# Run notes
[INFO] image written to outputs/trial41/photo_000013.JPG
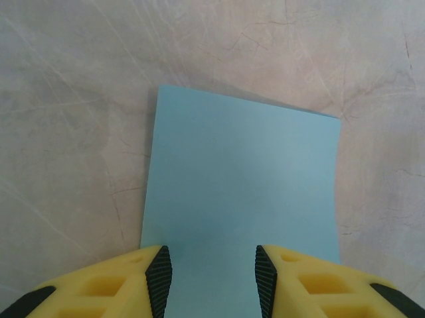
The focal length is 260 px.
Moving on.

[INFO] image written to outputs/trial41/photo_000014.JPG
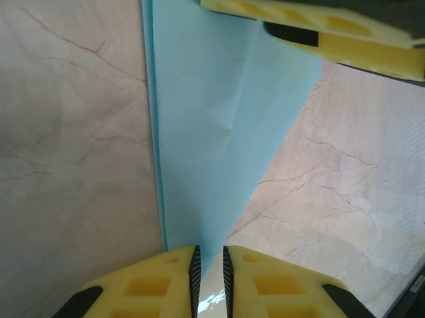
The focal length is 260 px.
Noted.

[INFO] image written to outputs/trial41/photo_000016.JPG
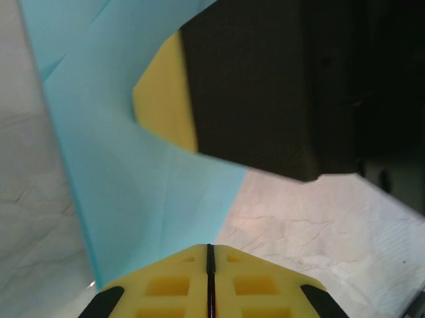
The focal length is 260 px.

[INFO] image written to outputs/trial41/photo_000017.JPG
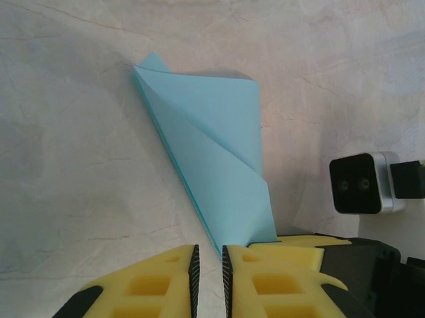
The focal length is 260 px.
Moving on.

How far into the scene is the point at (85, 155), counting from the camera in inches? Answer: 4.1 in
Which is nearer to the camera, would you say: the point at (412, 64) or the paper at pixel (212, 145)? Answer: the paper at pixel (212, 145)
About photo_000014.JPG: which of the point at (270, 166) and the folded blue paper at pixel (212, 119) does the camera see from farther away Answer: the point at (270, 166)
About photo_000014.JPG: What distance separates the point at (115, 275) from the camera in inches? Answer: 2.7 in
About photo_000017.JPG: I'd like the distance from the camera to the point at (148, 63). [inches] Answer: 4.7 in
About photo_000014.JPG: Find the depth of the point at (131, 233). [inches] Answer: 3.1 in
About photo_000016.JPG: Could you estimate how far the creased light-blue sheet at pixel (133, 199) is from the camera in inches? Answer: 4.2 in
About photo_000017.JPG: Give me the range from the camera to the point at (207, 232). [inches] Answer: 5.7 in
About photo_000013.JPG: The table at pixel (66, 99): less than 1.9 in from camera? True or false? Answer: false
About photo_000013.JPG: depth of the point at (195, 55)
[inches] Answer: 3.5 in
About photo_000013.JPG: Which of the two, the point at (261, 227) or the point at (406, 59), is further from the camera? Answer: the point at (406, 59)
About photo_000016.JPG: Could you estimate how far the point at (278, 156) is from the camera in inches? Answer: 2.3 in
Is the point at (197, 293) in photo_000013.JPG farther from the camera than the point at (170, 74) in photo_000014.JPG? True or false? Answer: true
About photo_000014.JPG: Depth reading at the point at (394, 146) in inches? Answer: 8.4 in
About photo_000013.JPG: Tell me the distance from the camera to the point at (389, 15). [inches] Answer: 5.5 in
